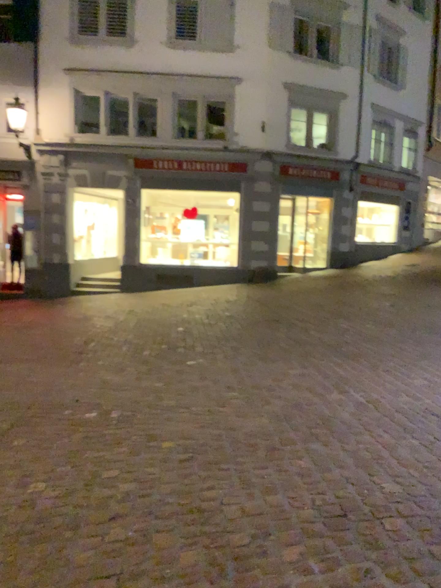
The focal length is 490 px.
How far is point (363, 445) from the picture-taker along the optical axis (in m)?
2.80

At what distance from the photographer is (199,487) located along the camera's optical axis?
8.11 ft

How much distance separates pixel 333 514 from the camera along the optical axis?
2131 mm

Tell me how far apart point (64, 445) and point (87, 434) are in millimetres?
197

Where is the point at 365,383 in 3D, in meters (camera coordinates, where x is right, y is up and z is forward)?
(1.16, -0.76, 3.90)

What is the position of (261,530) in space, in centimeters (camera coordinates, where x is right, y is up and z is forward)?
(18, -102, 206)

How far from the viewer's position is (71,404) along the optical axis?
3.99m

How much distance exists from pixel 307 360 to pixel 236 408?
1343 mm

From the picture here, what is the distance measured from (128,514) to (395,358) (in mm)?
3045

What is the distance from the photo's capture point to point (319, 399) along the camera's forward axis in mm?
3633

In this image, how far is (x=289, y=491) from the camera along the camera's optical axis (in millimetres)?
2352

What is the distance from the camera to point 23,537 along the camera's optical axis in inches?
85.7

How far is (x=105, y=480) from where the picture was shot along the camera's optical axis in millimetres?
2637

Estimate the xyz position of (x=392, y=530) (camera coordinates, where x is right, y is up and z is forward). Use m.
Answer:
(0.70, -0.98, 1.99)

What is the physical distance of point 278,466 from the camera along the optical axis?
8.62ft

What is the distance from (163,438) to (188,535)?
1093 mm
